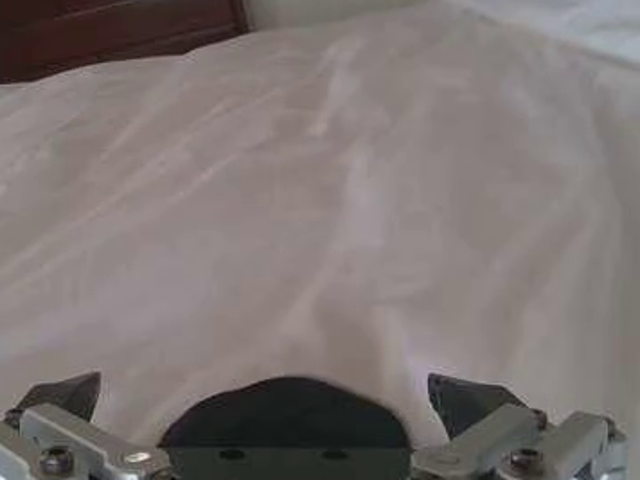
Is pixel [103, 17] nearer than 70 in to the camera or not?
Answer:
nope
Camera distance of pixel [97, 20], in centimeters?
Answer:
287.2
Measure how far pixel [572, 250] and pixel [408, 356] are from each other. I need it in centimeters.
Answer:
12.5
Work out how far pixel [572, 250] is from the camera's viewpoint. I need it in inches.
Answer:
16.8
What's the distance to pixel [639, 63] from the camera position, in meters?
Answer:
0.749
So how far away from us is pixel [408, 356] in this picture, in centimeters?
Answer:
37.3
